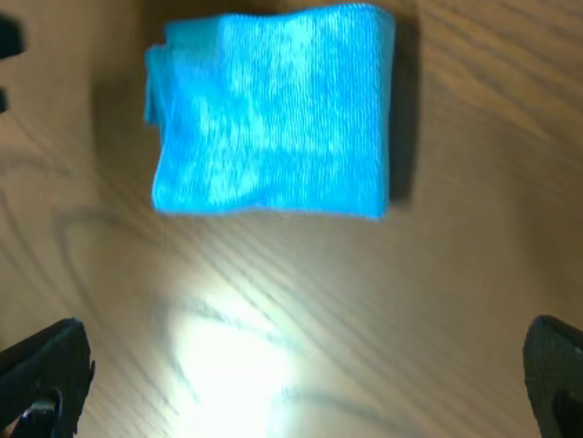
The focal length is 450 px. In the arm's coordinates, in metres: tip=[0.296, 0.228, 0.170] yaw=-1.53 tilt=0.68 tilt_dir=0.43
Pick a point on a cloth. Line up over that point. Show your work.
Cloth: pixel (268, 84)
Where the gripper would land: (391, 302)
Offset right in the image ~ -0.060 m
Offset up in the image ~ 0.123 m
Image right, in the arm's axes = (cos(yaw), sin(yaw)) = (cos(-1.53), sin(-1.53)) = (0.041, -0.999)
Image up, in the arm's axes = (-sin(yaw), cos(yaw)) = (0.999, 0.041)
Move = offset right * image right + offset up * image up = -0.060 * (0.041, -0.999) + 0.123 * (0.999, 0.041) = (0.120, 0.065) m
New position = tip + move = (0.296, 0.228) + (0.120, 0.065) = (0.416, 0.293) m
Distance to move = sqrt(0.120**2 + 0.065**2) = 0.136 m
Already lined up (within 0.02 m)? 0.136 >= 0.02, so no
